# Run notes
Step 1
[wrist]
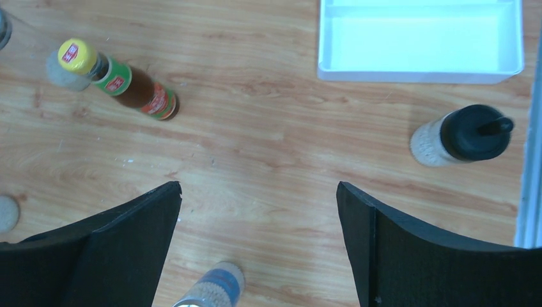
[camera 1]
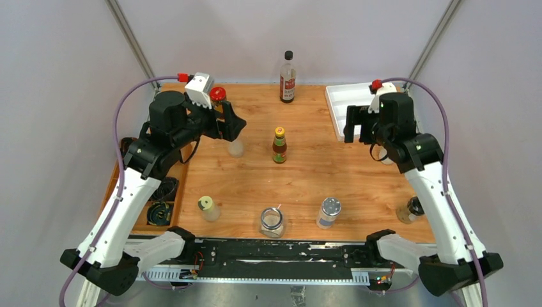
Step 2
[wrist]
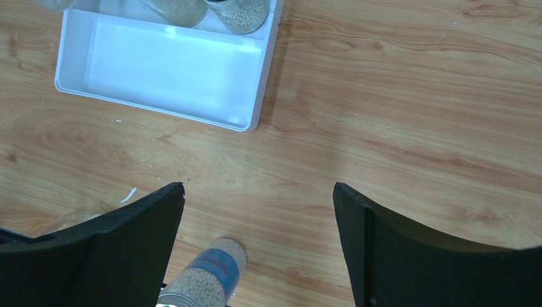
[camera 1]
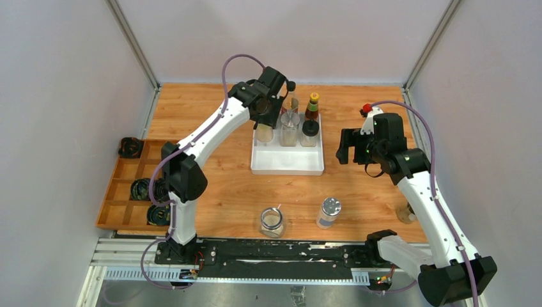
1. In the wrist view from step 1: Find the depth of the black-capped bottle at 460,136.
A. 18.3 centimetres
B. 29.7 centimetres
B. 29.7 centimetres
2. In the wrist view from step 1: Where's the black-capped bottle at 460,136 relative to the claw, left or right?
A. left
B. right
B. right
